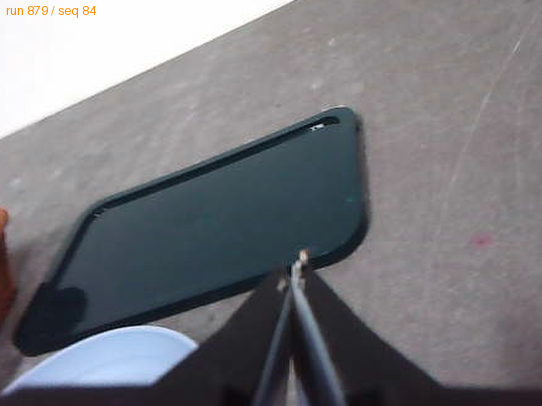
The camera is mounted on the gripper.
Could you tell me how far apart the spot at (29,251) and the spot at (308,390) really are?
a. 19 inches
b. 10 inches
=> a.
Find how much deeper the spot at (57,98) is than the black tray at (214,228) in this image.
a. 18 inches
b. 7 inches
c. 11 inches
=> a.
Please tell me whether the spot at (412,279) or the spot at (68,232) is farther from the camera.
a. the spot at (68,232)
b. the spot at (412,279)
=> a.
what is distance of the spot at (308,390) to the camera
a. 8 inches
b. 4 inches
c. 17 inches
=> b.
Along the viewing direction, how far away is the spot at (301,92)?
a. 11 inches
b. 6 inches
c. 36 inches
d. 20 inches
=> d.
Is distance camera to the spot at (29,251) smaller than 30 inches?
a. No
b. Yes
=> b.
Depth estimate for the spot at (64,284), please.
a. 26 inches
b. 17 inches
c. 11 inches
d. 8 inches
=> b.
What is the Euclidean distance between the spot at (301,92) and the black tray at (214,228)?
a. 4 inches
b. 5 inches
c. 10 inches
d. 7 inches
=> d.
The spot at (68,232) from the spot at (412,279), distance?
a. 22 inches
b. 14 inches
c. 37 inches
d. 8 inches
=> b.
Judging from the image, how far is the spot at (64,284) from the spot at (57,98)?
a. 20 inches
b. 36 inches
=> a.
